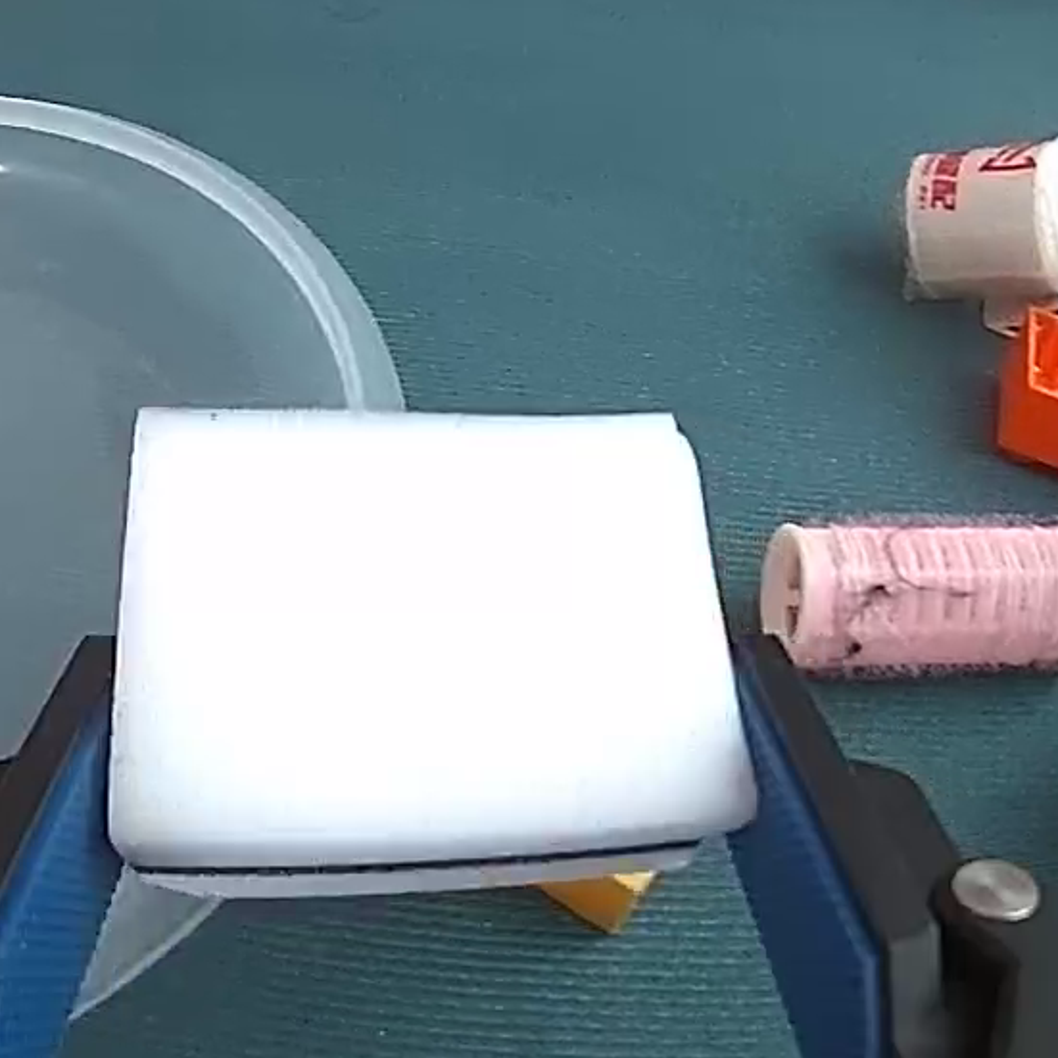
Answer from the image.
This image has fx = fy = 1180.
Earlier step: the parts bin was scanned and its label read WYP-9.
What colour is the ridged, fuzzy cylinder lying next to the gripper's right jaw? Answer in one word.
Pink

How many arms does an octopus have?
An octopus has eight arms.

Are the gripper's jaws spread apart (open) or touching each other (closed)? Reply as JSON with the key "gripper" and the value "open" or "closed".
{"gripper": "open"}

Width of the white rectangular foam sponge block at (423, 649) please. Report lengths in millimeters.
57

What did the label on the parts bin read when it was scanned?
WYP-9

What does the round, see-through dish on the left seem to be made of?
Translucent plastic

